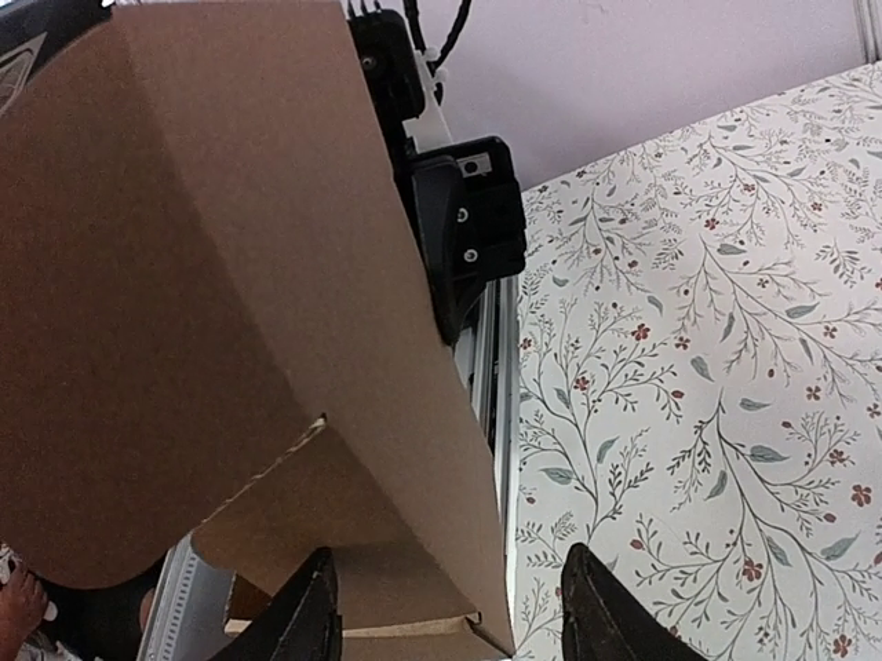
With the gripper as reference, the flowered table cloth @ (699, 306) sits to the right.
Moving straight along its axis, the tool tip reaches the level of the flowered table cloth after 313 millimetres.
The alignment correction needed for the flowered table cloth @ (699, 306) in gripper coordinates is 246 millimetres to the right and 64 millimetres down.
